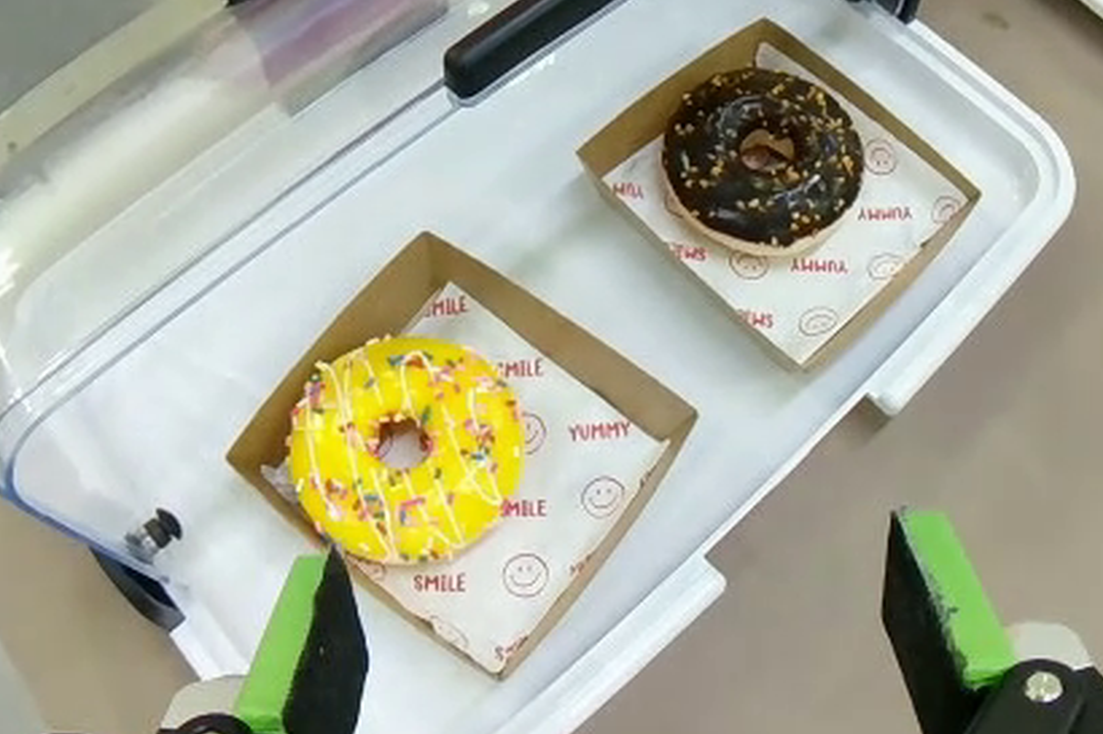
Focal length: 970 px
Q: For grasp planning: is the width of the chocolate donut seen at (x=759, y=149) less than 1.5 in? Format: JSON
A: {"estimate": false}
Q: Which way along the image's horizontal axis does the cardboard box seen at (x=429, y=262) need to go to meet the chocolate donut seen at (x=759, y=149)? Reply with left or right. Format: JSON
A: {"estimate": "right"}
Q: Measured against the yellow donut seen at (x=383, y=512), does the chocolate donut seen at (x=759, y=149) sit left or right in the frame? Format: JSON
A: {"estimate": "right"}
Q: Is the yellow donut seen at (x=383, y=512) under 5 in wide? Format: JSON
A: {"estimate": true}
